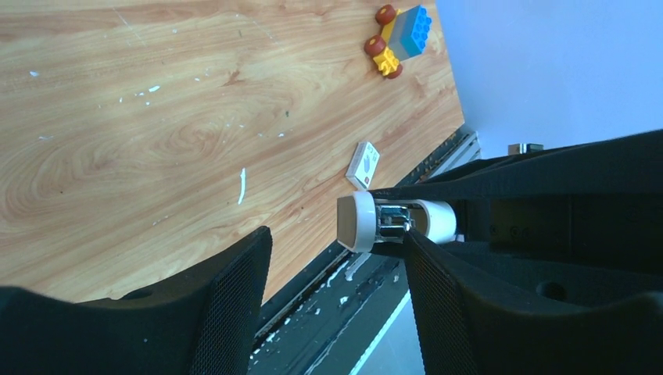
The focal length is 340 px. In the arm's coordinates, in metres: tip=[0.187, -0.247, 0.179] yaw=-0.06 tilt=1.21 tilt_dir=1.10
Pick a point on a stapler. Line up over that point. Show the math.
Stapler: pixel (359, 223)
Going straight down, the gripper lands at: (177, 234)
Error right in the image: about 0.000 m
Error up in the image: about 0.004 m
Image right, in the arm's axes = (cos(yaw), sin(yaw)) = (cos(-0.06), sin(-0.06)) = (0.998, -0.060)
Image up, in the arm's axes = (-sin(yaw), cos(yaw)) = (0.060, 0.998)
Move = error right * image right + error up * image up = 0.000 * (0.998, -0.060) + 0.004 * (0.060, 0.998) = (0.000, 0.004) m
Target = tip + move = (0.187, -0.247) + (0.000, 0.004) = (0.187, -0.243) m
Distance to move = sqrt(0.000^2 + 0.004^2) = 0.004 m
Lined up before moving (within 0.02 m)? 0.004 < 0.02, so yes
